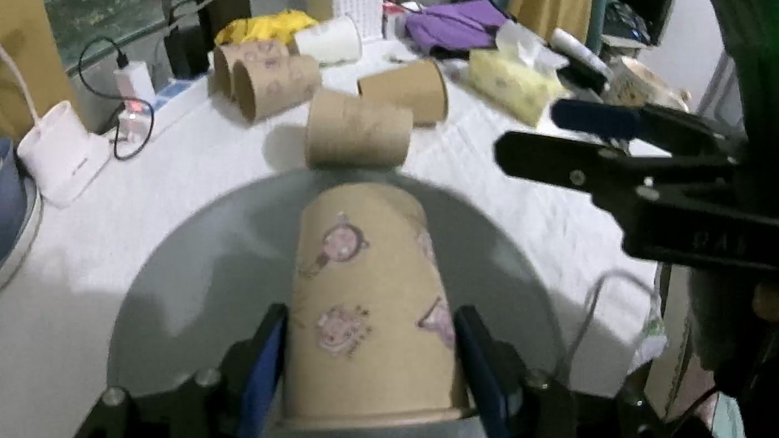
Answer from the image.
(1) To make the brown paper cup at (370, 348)'s bounding box enclose the yellow tissue pack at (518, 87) as well, do you extend it on the left or right side?
Solution: right
(2) After trading the spots of the yellow tissue pack and the brown paper cup, which way would the yellow tissue pack have moved in the picture, right or left?
Solution: left
